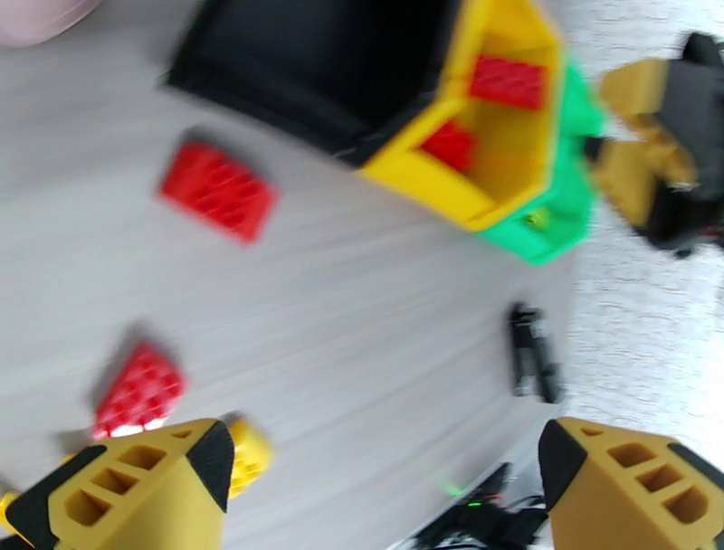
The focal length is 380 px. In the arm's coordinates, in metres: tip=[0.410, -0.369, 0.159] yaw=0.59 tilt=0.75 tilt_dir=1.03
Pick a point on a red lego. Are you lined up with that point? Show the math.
Red lego: at (212, 185)
Spot straight below the gripper: (210, 317)
Error right in the image ≈ 0.000 m
Error up in the image ≈ 0.071 m
Image right, in the arm's axes = (cos(yaw), sin(yaw)) = (cos(0.59), sin(0.59)) = (0.831, 0.556)
Image up, in the arm's axes = (-sin(yaw), cos(yaw)) = (-0.556, 0.831)
Move = error right × image right + error up × image up = 0.000 × (0.831, 0.556) + 0.071 × (-0.556, 0.831) = (-0.039, 0.059) m
New position = tip + move = (0.410, -0.369) + (-0.039, 0.059) = (0.371, -0.310) m
Length of the move = √((-0.039)² + 0.059²) = 0.071 m
Lined up (within 0.02 m)? 0.071 ≥ 0.02, so no
